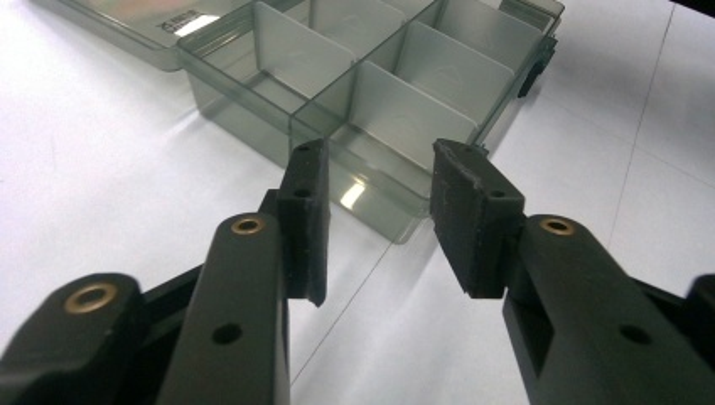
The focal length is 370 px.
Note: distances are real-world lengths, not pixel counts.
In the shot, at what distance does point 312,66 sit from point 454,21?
0.102 m

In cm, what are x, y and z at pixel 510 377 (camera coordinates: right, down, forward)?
(6.0, 6.8, 14.3)

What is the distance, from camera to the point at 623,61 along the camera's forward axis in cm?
29.0

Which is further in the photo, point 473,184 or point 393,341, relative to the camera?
point 393,341

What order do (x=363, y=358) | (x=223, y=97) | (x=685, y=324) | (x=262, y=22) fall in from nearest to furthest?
(x=685, y=324)
(x=363, y=358)
(x=223, y=97)
(x=262, y=22)

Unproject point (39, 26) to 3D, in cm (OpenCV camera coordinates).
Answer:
(-18.0, -10.0, 20.6)

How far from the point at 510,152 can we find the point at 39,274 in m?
0.228

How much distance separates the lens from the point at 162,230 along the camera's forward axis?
153mm

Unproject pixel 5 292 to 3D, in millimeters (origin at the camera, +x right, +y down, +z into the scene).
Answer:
(-127, 32, 131)

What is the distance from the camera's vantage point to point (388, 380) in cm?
13.5

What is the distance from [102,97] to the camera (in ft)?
0.611

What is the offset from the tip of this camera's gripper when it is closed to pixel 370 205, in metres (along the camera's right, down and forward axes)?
(0.001, 0.006, 0.046)

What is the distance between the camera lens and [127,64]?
0.201 m

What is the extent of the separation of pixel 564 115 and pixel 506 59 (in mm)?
56

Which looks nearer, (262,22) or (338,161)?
(338,161)

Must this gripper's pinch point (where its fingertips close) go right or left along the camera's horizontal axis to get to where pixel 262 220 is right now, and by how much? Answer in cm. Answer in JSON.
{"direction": "left", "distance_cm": 2.5}

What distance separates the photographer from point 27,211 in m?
0.148

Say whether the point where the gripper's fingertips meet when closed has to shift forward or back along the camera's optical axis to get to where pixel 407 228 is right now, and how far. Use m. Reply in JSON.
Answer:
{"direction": "forward", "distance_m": 0.044}

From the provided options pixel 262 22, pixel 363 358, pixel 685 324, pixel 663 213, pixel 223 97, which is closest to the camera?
pixel 685 324

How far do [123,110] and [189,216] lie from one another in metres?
0.074

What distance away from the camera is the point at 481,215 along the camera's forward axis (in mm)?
81

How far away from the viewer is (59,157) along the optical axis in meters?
0.164

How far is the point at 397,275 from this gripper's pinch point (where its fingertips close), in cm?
6.4

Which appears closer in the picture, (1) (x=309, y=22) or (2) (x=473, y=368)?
(2) (x=473, y=368)

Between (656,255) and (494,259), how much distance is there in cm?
16.2

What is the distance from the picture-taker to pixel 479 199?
8.1 centimetres

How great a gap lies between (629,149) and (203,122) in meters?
0.257
